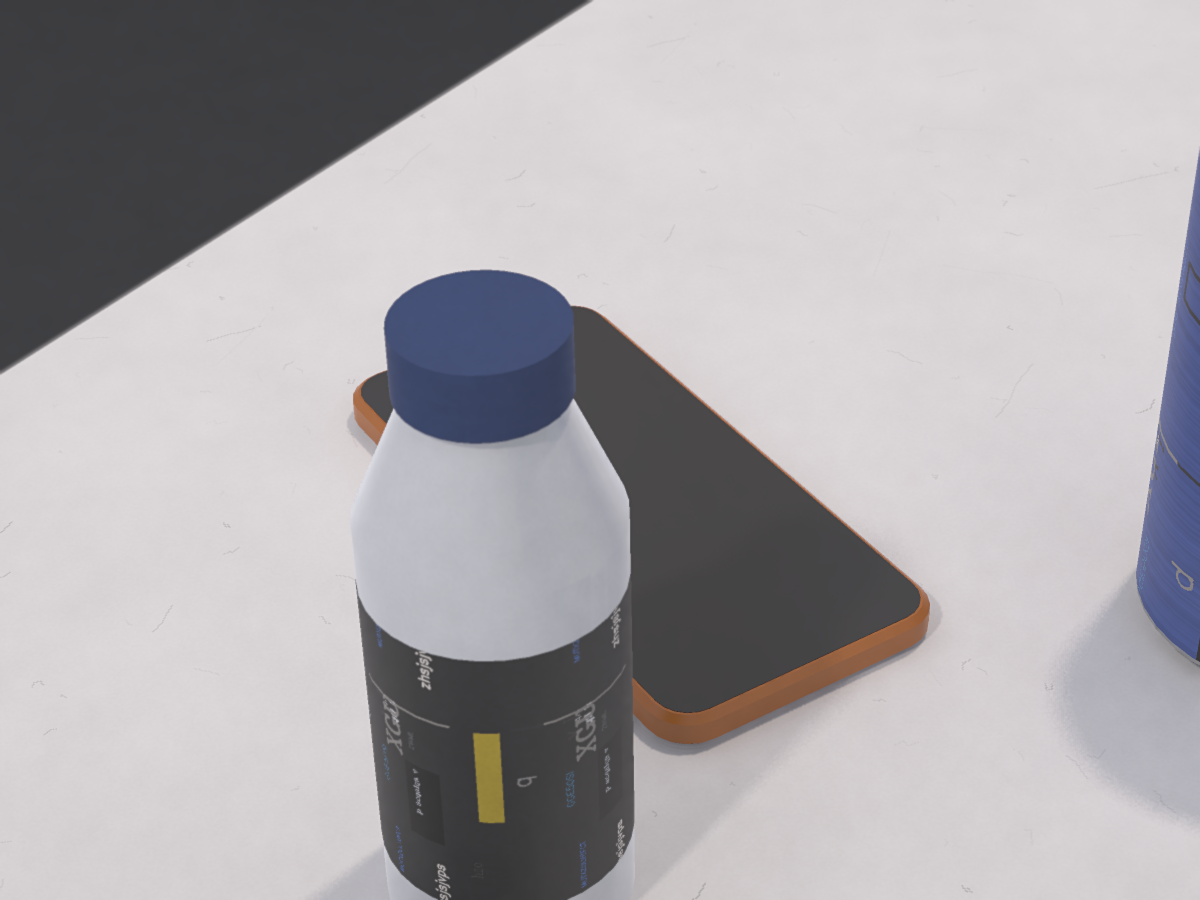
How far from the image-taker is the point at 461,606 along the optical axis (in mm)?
386

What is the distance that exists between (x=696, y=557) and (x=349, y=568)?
0.08 m

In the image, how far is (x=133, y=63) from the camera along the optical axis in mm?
2708

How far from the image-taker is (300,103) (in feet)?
8.62

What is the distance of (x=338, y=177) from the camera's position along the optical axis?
2.177ft

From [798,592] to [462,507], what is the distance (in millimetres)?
142

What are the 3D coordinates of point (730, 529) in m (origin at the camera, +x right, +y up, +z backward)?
(0.028, -0.017, -0.524)

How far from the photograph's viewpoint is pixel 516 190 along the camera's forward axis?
65.6 centimetres

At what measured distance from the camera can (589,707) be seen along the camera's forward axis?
407 mm

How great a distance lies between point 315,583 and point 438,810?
0.390 feet

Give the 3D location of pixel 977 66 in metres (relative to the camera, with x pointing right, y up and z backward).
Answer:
(0.111, 0.113, -0.708)

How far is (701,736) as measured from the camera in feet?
1.57

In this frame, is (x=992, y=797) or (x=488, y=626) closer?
(x=488, y=626)

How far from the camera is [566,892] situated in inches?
16.90

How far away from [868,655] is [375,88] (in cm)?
222.0

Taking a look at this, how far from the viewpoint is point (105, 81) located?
2.68m

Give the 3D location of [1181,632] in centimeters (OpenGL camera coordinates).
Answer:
(11.9, -3.7, -49.3)

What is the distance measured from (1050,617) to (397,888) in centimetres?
15.7

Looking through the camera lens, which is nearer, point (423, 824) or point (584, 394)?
point (423, 824)

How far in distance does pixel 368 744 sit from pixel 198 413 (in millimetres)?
124

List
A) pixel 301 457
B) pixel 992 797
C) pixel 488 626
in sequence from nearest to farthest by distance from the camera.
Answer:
pixel 488 626 → pixel 992 797 → pixel 301 457

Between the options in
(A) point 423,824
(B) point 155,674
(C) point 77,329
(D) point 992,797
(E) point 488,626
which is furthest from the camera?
(C) point 77,329
